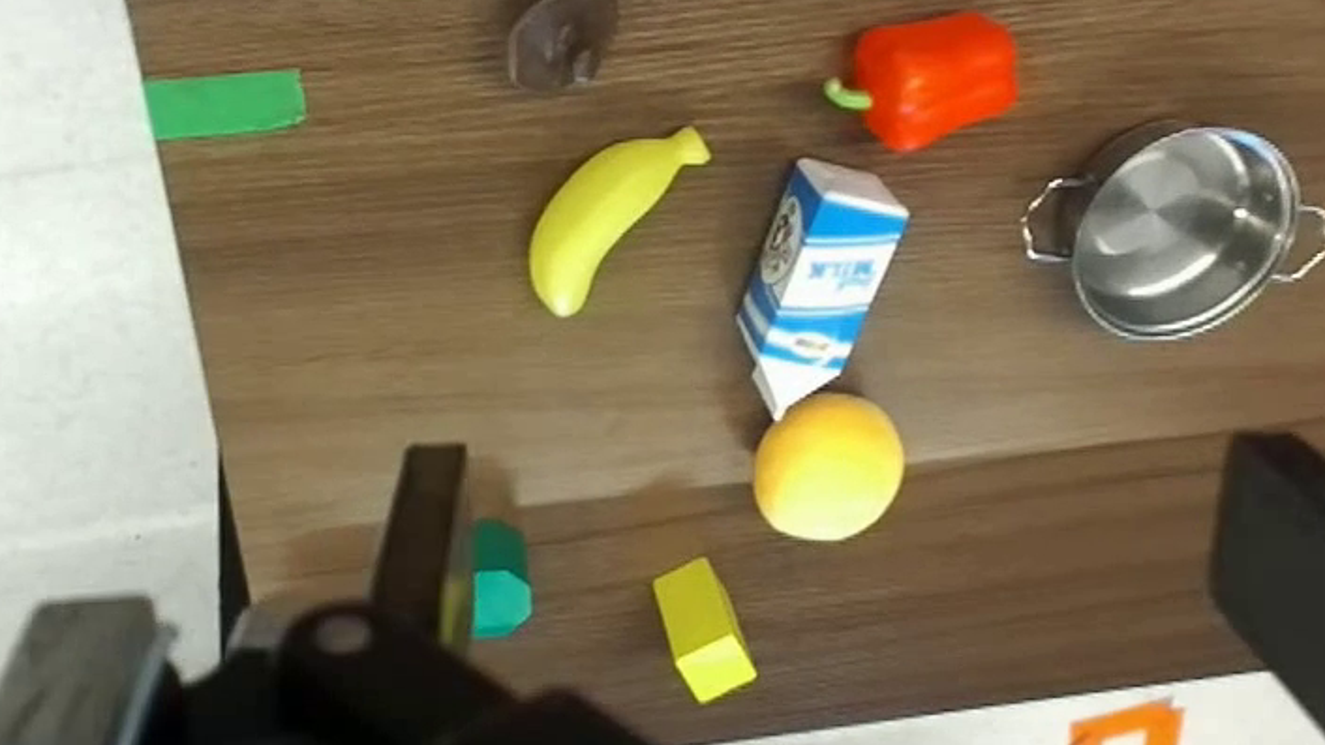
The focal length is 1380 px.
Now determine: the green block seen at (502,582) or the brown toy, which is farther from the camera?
The green block.

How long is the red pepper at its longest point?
Roughly 7.4 centimetres.

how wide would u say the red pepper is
Roughly 5.0 centimetres.

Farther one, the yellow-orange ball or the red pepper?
The yellow-orange ball.

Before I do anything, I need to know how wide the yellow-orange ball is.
Roughly 7.1 centimetres.

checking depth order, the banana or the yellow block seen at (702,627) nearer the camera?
The banana.

